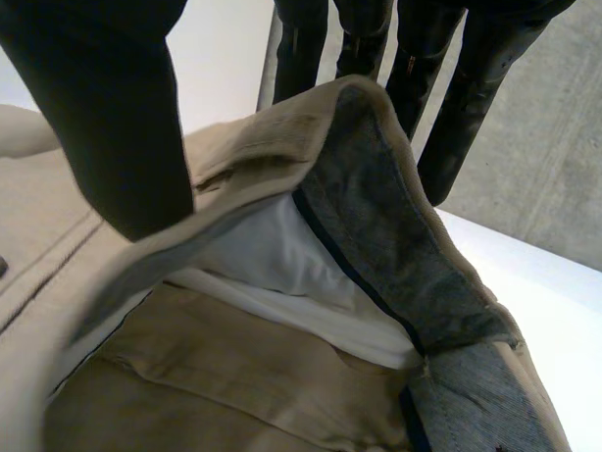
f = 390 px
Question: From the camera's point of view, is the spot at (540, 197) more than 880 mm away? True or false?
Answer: false

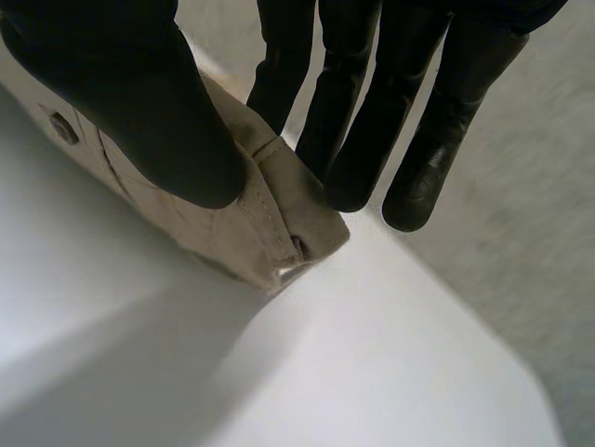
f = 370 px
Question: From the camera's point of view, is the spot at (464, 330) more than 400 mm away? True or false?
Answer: true

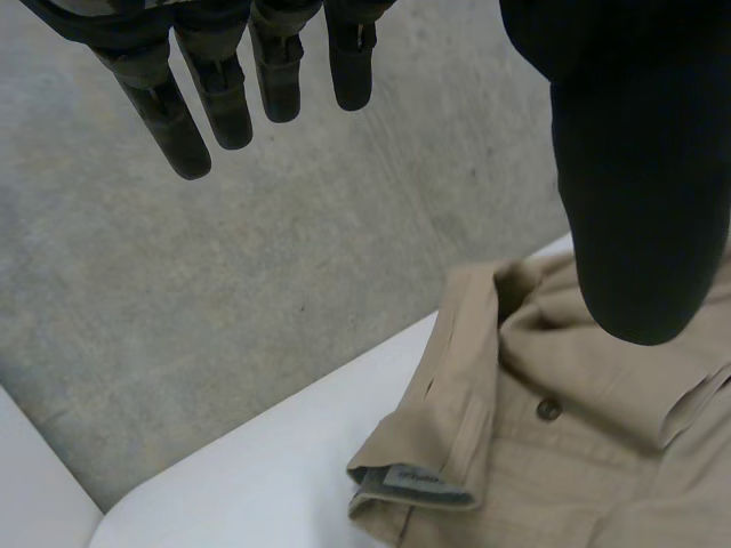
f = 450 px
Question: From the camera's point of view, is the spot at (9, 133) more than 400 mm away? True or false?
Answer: true

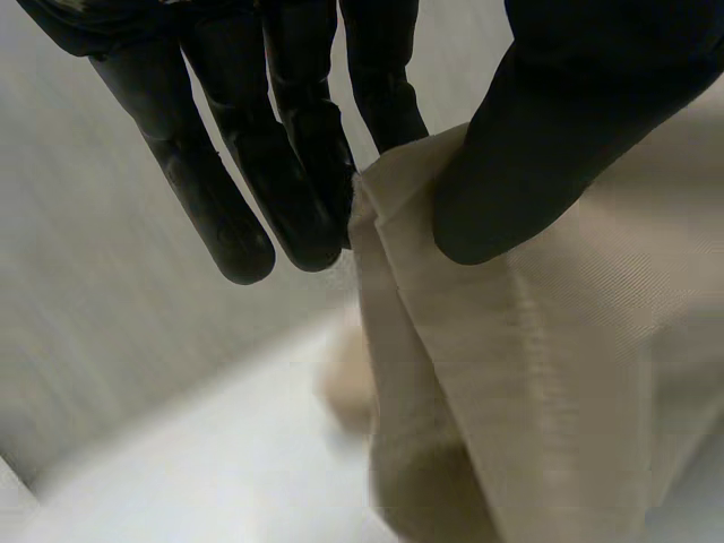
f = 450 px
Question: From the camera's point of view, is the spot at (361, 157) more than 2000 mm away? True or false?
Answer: false

